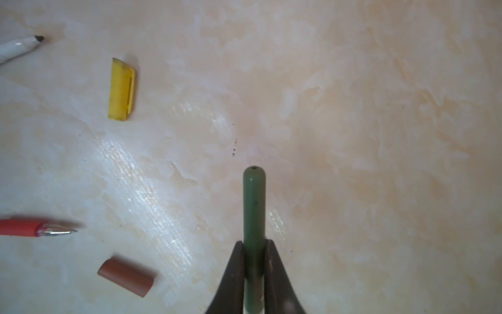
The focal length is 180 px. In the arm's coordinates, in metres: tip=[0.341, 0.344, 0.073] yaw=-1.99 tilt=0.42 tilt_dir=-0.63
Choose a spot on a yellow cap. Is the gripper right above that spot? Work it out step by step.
Yellow cap: at (123, 72)
Where the gripper would land: (251, 249)
Error right in the image ≈ -0.090 m
Error up in the image ≈ 0.101 m
Image right, in the arm's axes = (cos(yaw), sin(yaw)) = (cos(-1.99), sin(-1.99)) = (-0.407, -0.913)
Image up, in the arm's axes = (-sin(yaw), cos(yaw)) = (0.913, -0.407)
Move = error right × image right + error up × image up = -0.090 × (-0.407, -0.913) + 0.101 × (0.913, -0.407) = (0.129, 0.041) m
Target = tip + move = (0.341, 0.344) + (0.129, 0.041) = (0.470, 0.385) m
Distance to move = √(0.129² + 0.041²) = 0.135 m
Lined up (within 0.02 m)? 0.135 ≥ 0.02, so no
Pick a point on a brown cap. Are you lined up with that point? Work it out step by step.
Brown cap: at (115, 270)
Where the gripper would land: (251, 249)
Error right in the image ≈ -0.105 m
Error up in the image ≈ -0.044 m
Image right, in the arm's axes = (cos(yaw), sin(yaw)) = (cos(-1.99), sin(-1.99)) = (-0.407, -0.913)
Image up, in the arm's axes = (-sin(yaw), cos(yaw)) = (0.913, -0.407)
Move = error right × image right + error up × image up = -0.105 × (-0.407, -0.913) + (-0.044) × (0.913, -0.407) = (0.003, 0.114) m
Target = tip + move = (0.341, 0.344) + (0.003, 0.114) = (0.344, 0.458) m
Distance to move = √(0.003² + 0.114²) = 0.114 m
Lined up (within 0.02 m)? 0.114 ≥ 0.02, so no
